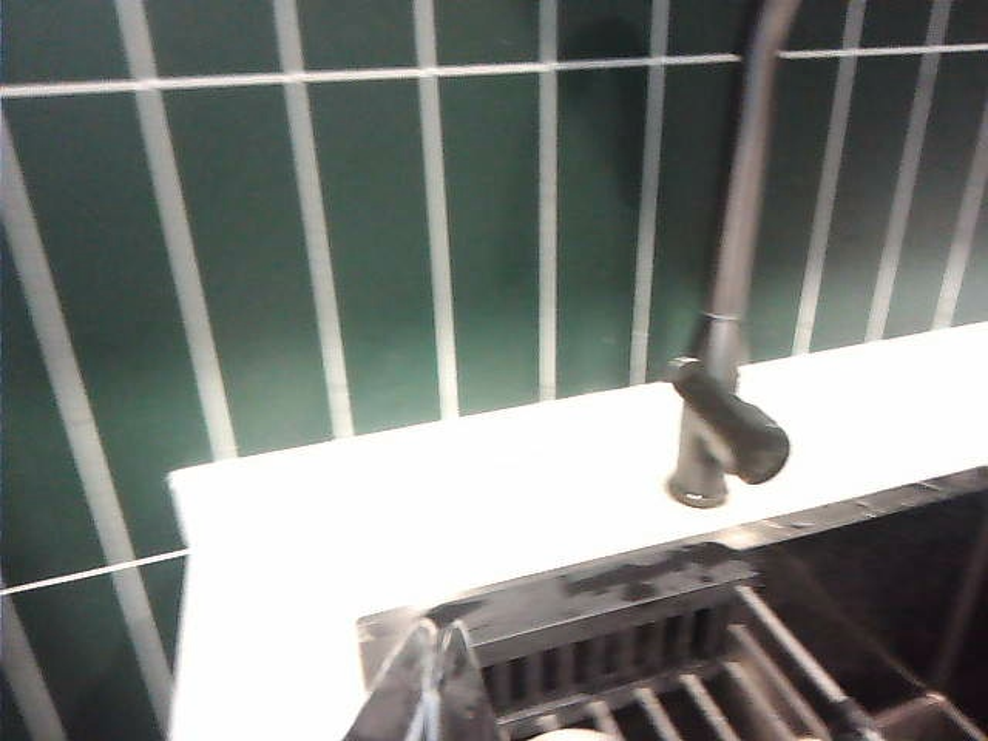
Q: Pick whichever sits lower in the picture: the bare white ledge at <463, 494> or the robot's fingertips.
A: the robot's fingertips
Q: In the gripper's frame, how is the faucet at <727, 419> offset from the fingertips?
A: right by 13.7 cm / down by 14.6 cm / forward by 28.6 cm
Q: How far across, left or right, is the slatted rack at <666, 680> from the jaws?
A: right by 10.8 cm
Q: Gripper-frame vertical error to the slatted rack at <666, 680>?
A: down by 30.9 cm
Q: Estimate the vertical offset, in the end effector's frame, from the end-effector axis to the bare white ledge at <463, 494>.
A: down by 25.6 cm
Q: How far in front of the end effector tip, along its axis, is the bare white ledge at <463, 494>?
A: roughly 35.0 cm
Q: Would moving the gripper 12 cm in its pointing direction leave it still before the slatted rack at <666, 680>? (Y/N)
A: Y
